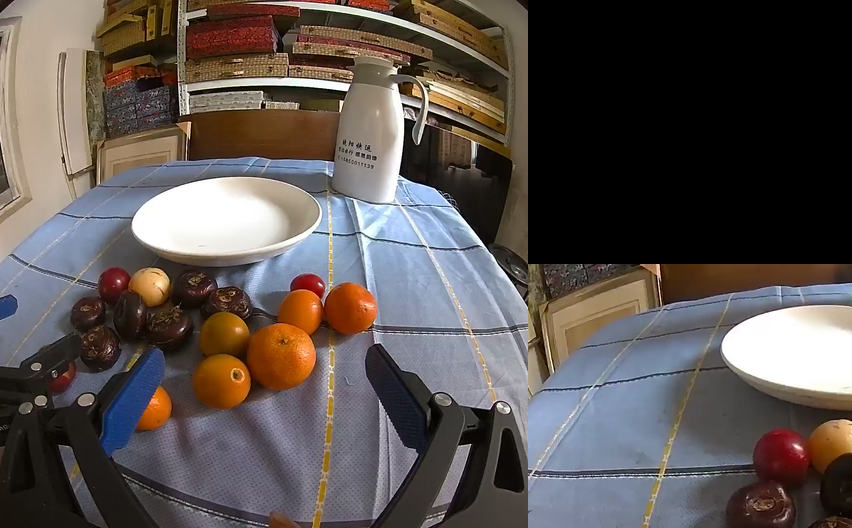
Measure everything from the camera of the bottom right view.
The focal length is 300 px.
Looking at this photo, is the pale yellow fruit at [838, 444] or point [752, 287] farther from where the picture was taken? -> Point [752, 287]
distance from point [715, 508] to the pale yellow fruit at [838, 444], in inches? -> 3.6 inches
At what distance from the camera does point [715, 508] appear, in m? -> 0.186 meters
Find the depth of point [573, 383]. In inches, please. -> 17.5 inches
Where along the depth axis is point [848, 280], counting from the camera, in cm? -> 108.0 centimeters
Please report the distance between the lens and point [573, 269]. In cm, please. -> 135.8 centimeters
